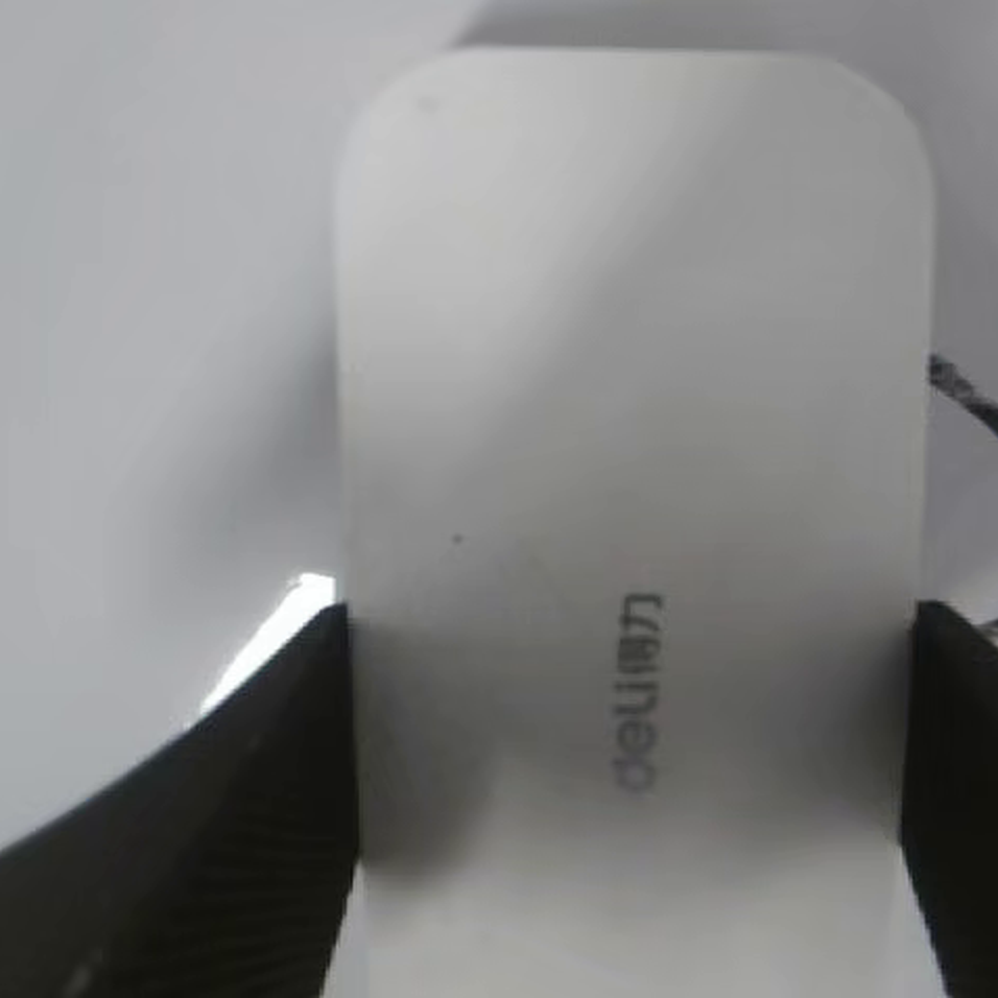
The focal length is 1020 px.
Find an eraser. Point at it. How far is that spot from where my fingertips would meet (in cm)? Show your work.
Where the fingertips would meet: pixel (631, 673), depth ≈ 12.1 cm
Eraser: pixel (627, 477), depth ≈ 10.3 cm
Forward = object depth − fingertip depth = 10.3 − 12.1 = -1.8 cm
Right of the fingertips ≈ 0.0 cm
Down from the fingertips ≈ -2.4 cm
Distance = √(forward² + right² + down²) = √((-1.8)² + 0.0² + (-2.4)²) = 3.0 cm
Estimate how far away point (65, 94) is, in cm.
13.9
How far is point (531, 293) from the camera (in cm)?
10.1
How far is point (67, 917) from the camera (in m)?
0.064
